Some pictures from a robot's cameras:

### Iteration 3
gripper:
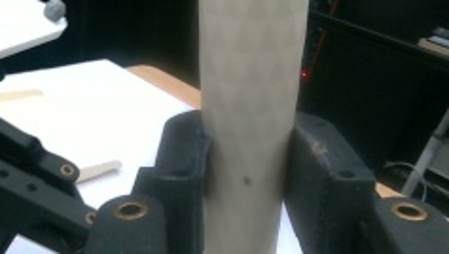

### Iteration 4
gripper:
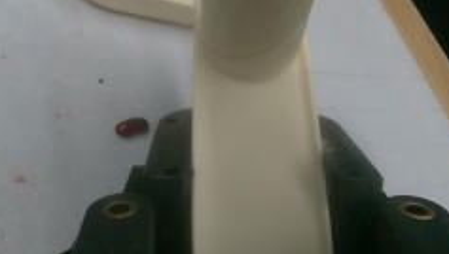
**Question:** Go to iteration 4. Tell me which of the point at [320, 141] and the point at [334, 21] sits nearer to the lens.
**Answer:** The point at [320, 141].

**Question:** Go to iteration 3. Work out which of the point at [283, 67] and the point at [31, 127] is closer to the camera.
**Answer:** The point at [283, 67].

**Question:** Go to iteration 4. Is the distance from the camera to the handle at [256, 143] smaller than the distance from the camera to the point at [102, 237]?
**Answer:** No.

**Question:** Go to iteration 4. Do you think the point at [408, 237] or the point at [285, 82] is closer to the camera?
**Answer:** The point at [408, 237].

